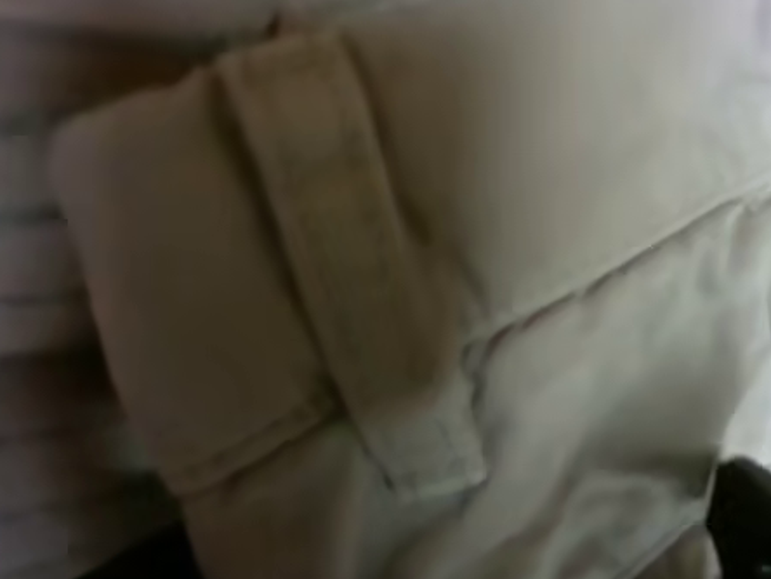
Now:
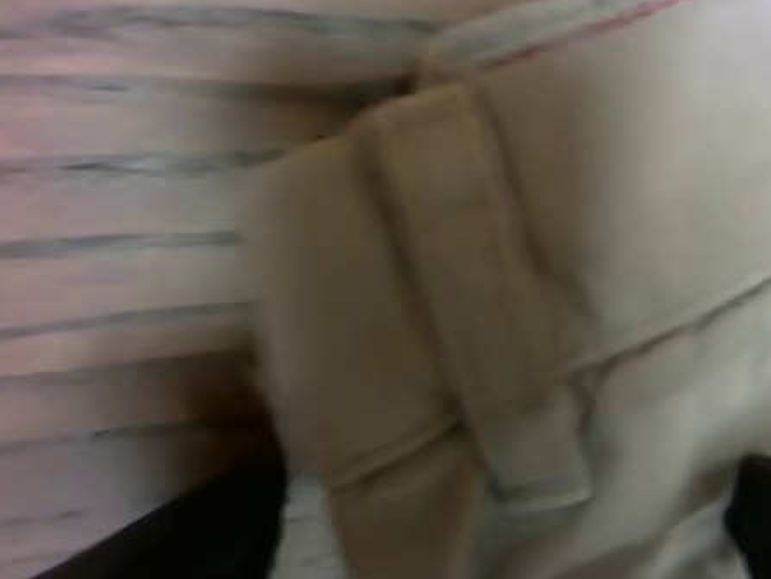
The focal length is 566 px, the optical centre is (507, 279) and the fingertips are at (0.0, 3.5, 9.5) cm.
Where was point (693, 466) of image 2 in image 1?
[588, 440]
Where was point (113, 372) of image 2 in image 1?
out of view
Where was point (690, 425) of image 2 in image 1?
[583, 397]
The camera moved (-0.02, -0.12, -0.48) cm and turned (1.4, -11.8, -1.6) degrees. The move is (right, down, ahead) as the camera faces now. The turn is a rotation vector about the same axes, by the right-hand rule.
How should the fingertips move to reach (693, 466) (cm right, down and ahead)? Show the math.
Same point in image 1: (588, 440)
Lens distortion: small, but the shift is too small to rely on once the turn is undone
Estimated depth: about 9.0 cm
Right of the camera = (x - centre x) * depth / focal length = (693 - 507) * 9.0 / 566 = 3.0 cm
Down from the camera = (y - centre y) * depth / focal length = (466 - 279) * 9.0 / 566 = 3.0 cm
From the fingertips = (right, down, depth) - fingertips = (3.0, 3.0, 9.0) - (0.0, 3.5, 9.5) = (3.0, -0.5, -0.5) cm
If I closed now, would that point be between the fingertips? maybe
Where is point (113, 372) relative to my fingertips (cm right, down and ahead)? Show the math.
Same point in image 1: out of view, so can't triangulate
Estimated depth: about 8.7 cm
Right of the camera = (x - centre x) * depth / focal length = (113 - 507) * 8.7 / 566 = -6.1 cm
Down from the camera = (y - centre y) * depth / focal length = (372 - 279) * 8.7 / 566 = 1.4 cm
From the fingertips = (right, down, depth) - fingertips = (-6.1, 1.4, 8.7) - (0.0, 3.5, 9.5) = (-6.1, -2.1, -0.8) cm
If I closed now, would that point be between the fingertips? no
